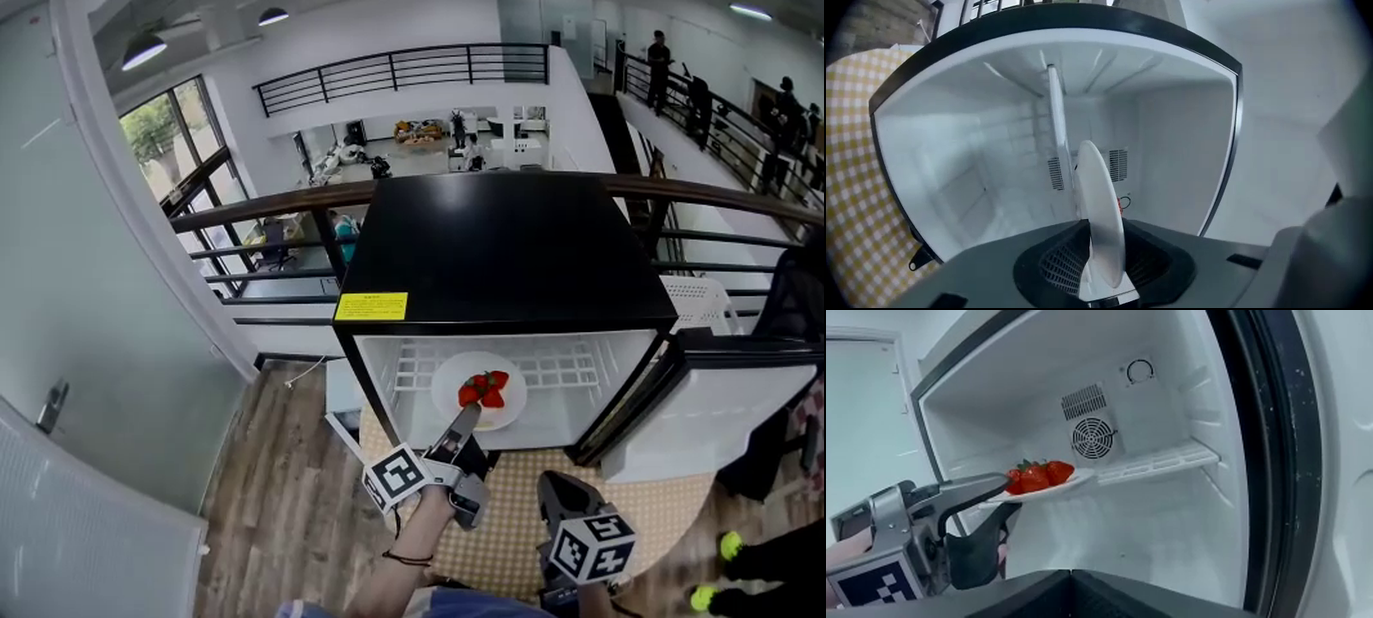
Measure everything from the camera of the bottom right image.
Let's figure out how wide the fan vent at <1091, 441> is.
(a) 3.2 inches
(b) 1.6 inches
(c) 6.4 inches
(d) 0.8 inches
(a) 3.2 inches
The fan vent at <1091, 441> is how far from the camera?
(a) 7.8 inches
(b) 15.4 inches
(b) 15.4 inches
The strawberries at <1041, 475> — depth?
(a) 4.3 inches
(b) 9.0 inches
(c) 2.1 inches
(b) 9.0 inches
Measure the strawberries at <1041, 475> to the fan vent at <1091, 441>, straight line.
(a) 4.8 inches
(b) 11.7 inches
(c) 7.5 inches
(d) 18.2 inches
(c) 7.5 inches
